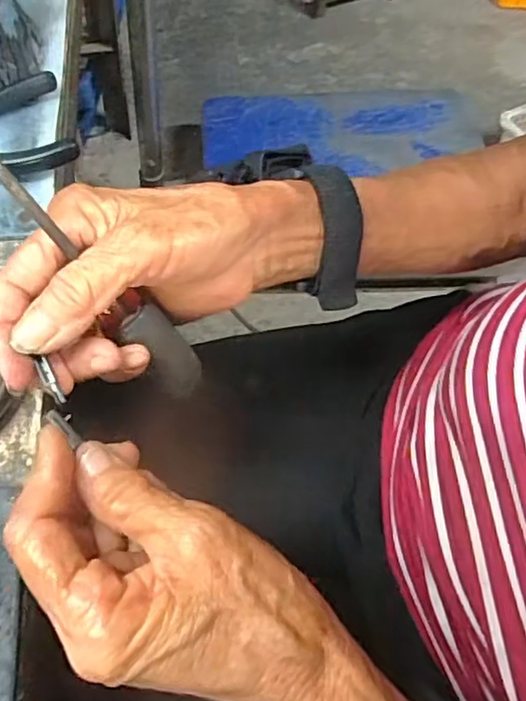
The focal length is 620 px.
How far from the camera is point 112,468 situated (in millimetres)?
218

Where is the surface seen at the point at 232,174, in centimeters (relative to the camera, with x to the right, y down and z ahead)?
(-1.7, -9.0, 30.0)

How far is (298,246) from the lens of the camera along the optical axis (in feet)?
0.882

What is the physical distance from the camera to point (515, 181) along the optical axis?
32.9 centimetres

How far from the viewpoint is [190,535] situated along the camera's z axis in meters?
0.196

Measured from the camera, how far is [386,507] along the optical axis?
35.6 centimetres

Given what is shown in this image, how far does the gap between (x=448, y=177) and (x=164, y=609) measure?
240 millimetres

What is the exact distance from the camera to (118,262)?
212mm

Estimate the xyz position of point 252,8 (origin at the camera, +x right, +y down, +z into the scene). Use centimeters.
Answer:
(-3.2, -87.8, 148.0)

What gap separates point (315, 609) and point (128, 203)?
0.494 feet

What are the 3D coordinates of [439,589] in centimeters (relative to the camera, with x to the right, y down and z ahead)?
(7.3, 10.2, 31.0)

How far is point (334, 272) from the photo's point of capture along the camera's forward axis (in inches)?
11.11

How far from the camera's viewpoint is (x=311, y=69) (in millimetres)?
1399

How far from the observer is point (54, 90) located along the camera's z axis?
1.219 feet
